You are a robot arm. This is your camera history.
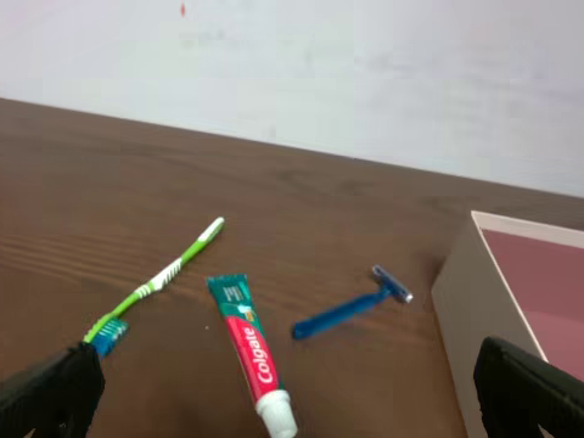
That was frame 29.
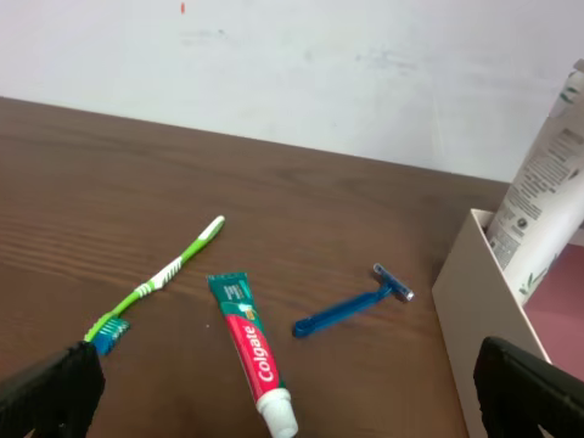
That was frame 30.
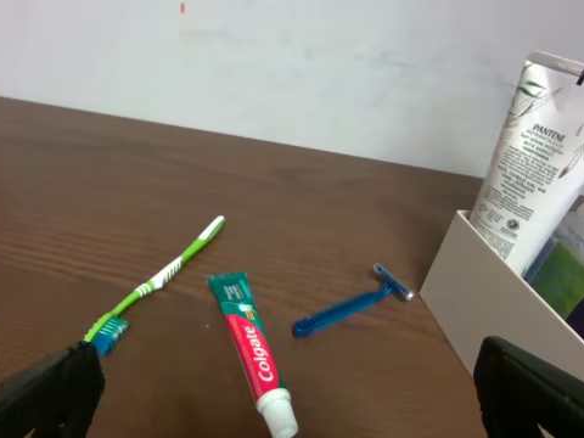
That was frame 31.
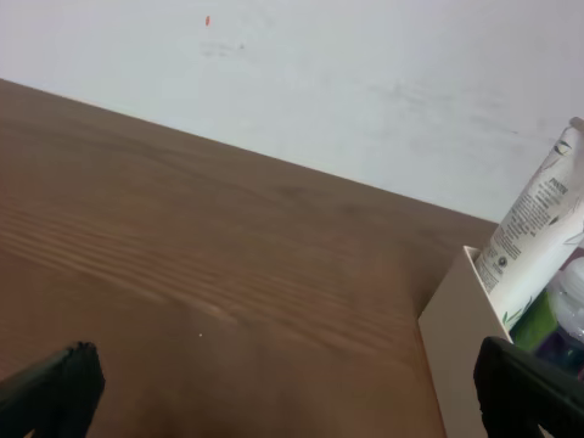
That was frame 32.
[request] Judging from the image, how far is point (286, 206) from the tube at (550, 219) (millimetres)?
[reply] 295 millimeters
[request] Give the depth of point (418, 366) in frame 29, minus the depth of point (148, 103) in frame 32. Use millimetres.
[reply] -292 millimeters
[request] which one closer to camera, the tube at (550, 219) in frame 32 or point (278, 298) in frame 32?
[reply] The tube at (550, 219) in frame 32
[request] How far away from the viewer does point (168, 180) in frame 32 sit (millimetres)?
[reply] 477 millimeters
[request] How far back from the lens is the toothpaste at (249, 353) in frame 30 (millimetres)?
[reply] 263 millimeters
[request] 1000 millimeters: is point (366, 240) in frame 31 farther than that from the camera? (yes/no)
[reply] No
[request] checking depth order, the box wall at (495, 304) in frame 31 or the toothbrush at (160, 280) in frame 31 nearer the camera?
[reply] The box wall
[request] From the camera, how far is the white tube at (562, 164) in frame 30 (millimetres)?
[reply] 256 millimeters
